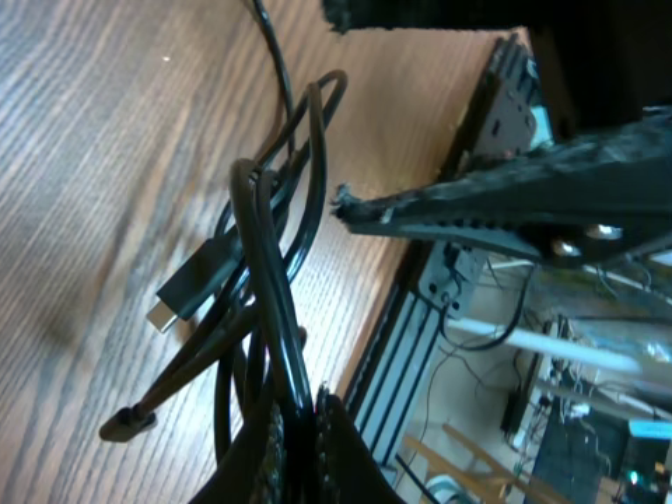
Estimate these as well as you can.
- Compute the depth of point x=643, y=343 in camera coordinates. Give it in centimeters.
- Around 131.8cm.
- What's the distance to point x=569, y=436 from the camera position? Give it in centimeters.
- Around 237.7cm.
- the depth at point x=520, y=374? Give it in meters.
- Around 2.188m.
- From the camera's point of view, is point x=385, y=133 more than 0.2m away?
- Yep.
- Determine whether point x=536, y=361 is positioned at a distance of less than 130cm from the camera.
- Nope.
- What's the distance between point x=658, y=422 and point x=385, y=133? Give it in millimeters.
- Around 1124mm.
